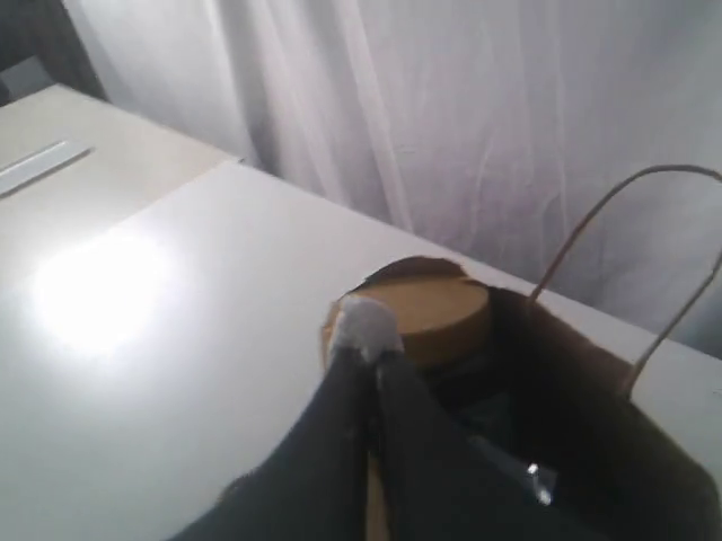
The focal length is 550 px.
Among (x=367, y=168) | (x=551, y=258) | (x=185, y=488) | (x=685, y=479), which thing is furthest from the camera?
(x=367, y=168)

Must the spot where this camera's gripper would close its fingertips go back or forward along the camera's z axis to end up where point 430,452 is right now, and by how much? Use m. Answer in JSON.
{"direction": "back", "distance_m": 0.042}

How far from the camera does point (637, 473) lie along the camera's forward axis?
0.856 feet

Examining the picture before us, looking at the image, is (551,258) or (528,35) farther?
(551,258)

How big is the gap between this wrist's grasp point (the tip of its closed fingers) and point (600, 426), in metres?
0.207

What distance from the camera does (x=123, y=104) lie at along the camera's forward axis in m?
2.342

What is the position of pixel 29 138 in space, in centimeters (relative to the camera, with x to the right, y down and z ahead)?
(-110.6, -36.7, 188.2)

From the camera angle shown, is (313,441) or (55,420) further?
(55,420)

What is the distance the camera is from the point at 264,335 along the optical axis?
0.759 m

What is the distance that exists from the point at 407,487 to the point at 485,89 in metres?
0.730

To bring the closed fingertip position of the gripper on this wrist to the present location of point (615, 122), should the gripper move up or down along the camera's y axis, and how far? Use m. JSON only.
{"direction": "up", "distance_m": 0.172}

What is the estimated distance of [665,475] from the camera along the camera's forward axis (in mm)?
240

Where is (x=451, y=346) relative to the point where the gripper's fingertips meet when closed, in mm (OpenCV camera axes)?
(48, 20, 181)

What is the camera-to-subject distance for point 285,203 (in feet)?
3.450

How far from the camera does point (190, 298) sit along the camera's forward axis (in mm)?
876

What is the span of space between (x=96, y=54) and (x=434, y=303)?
2.328 metres

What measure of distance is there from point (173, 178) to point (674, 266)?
3.427 ft

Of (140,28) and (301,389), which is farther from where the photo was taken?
(140,28)

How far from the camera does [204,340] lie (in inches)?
30.80

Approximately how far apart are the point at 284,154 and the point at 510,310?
3.577ft

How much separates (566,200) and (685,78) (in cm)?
22.5

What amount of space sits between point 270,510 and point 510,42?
69.1cm

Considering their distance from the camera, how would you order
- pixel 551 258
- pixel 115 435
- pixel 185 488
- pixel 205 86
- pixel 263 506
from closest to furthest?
1. pixel 263 506
2. pixel 185 488
3. pixel 115 435
4. pixel 551 258
5. pixel 205 86

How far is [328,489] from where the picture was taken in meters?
0.069

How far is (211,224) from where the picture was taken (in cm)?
105.4

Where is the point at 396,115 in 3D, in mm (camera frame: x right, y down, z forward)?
(60, -219, 921)

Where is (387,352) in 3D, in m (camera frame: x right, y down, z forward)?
(0.006, 0.022, 0.114)
